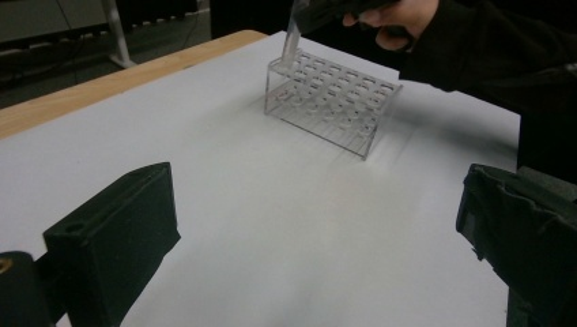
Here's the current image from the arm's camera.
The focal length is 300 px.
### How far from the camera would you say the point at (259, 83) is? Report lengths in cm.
48

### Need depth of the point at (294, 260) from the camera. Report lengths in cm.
25

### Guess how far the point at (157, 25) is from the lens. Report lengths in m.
2.24

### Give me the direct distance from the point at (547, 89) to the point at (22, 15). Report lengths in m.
1.84

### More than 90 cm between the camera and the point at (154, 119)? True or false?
False.

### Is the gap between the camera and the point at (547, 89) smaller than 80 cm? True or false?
True.

